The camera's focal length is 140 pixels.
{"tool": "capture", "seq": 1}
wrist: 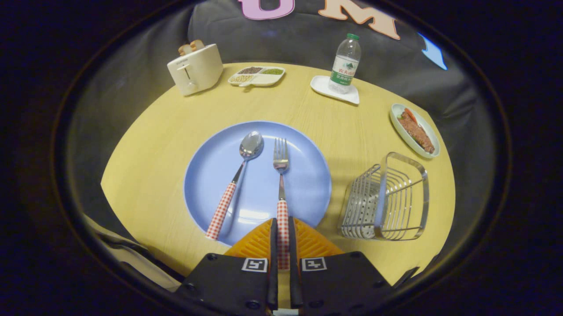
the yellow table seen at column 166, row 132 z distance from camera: 0.274 metres
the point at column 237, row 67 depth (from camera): 0.443 metres
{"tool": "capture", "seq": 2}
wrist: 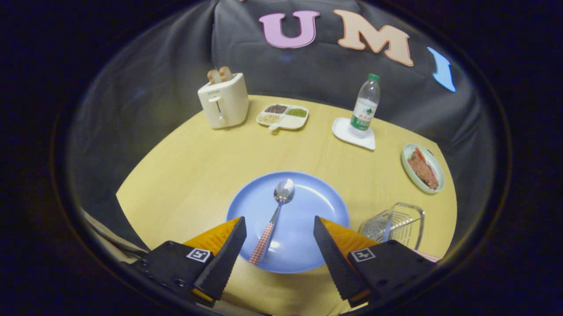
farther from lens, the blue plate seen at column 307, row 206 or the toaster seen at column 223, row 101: the toaster
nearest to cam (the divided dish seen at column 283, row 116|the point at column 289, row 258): the point at column 289, row 258
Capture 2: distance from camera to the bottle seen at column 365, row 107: 0.311 metres
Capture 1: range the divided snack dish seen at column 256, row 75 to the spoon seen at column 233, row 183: 0.381 metres
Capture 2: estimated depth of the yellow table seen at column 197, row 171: 0.326 metres
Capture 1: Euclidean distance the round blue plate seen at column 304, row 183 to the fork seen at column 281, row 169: 0.042 metres
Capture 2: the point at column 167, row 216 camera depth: 0.235 metres
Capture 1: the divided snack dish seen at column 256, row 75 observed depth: 0.356 metres
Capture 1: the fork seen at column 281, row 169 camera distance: 0.211 metres
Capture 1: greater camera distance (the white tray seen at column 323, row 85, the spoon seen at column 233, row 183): the white tray
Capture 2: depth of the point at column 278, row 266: 0.168 metres
